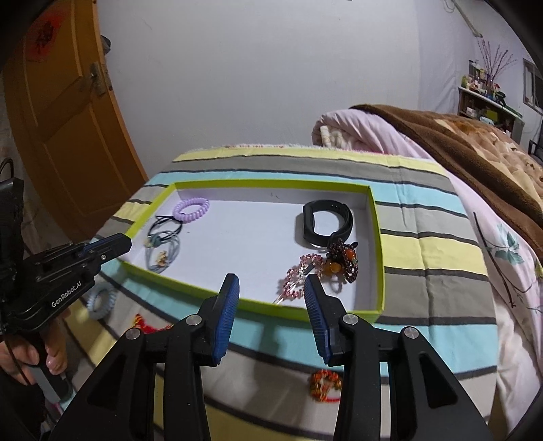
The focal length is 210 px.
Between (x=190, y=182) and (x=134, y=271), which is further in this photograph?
(x=190, y=182)

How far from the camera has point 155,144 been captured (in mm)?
1113

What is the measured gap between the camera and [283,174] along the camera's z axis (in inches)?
12.52

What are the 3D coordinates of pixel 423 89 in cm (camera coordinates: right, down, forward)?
(126.6, -114.0, 107.3)

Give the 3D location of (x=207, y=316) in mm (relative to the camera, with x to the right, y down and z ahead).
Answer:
(-26, 38, 80)

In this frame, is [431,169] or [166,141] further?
[166,141]

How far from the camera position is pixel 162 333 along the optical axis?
0.071 metres

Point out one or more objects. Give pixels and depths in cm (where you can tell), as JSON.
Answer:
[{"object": "purple coil tie", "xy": [190, 209]}, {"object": "brown blanket", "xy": [475, 150]}, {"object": "green-rimmed white tray", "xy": [378, 258], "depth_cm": 15.3}, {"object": "flower charm", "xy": [163, 252], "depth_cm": 23.1}, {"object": "pale blue coil tie", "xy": [102, 300]}, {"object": "pink heart clip", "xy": [300, 274]}]

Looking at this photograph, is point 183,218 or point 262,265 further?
point 183,218

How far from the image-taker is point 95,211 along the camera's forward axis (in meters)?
0.996

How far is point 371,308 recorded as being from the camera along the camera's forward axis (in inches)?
5.60

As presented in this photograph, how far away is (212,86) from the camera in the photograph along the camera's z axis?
3.141 ft

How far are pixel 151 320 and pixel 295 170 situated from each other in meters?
0.286

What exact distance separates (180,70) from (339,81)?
0.961 meters

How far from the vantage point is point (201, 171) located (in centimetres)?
37.6

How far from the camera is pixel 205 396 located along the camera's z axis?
0.117 meters

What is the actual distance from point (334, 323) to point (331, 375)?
0.079 meters

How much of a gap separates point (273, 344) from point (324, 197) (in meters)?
0.172
